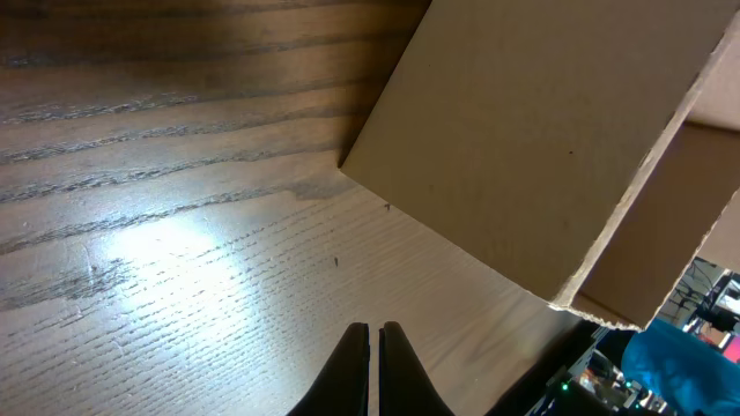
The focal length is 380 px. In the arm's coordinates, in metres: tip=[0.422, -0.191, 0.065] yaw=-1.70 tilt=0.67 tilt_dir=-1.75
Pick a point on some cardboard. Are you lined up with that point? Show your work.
Cardboard: pixel (538, 97)
Spot straight below the gripper: (251, 223)
Gap right in the image ≈ 0.064 m
Gap up in the image ≈ 0.053 m
Image right, in the arm's axes = (cos(yaw), sin(yaw)) = (cos(-1.70), sin(-1.70)) = (-0.129, -0.992)
Image up, in the arm's axes = (-sin(yaw), cos(yaw)) = (0.992, -0.129)
Move = gap right × image right + gap up × image up = 0.064 × (-0.129, -0.992) + 0.053 × (0.992, -0.129) = (0.044, -0.070) m
Target = tip + move = (0.422, -0.191) + (0.044, -0.070) = (0.466, -0.261) m
Distance to move = √(0.044² + (-0.070)²) = 0.083 m
Lined up (within 0.02 m)? 0.083 ≥ 0.02, so no
